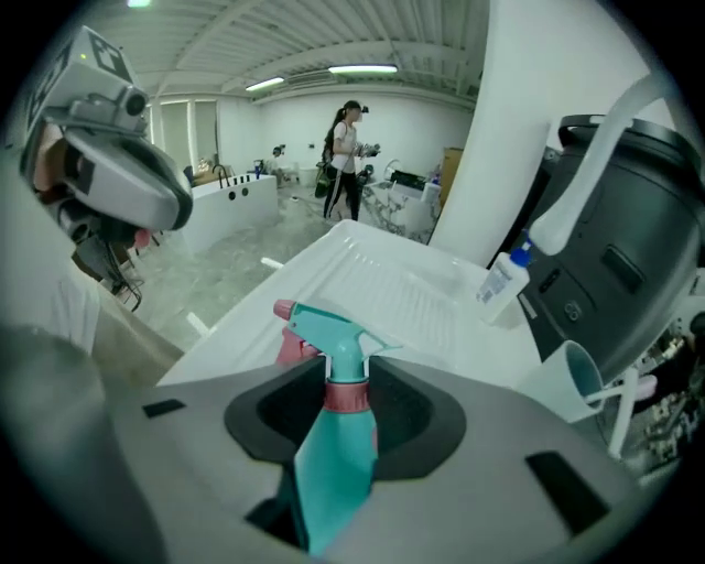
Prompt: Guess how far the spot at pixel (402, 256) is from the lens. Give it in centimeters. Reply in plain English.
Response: It's about 38.6cm away.

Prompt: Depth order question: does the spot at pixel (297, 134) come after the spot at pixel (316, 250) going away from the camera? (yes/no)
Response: yes

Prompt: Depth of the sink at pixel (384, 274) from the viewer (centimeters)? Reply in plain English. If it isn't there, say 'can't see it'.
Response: I'd estimate 35.2cm.

